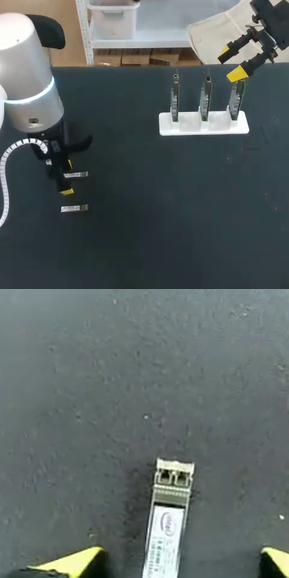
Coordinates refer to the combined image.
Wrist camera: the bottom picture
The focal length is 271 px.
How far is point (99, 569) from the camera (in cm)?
9.4
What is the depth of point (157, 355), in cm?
11.3
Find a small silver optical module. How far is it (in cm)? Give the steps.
Pixel: (167, 546)
Edges: (148, 528), (182, 533)
Size in pixels = sqrt((182 - 148)**2 + (533 - 528)**2) = 34 px
True size ~ 1.3 cm
Depth = focal length * true size / size in pixels = 271 * 1.3 / 34 = 10.4 cm
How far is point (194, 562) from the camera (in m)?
0.105
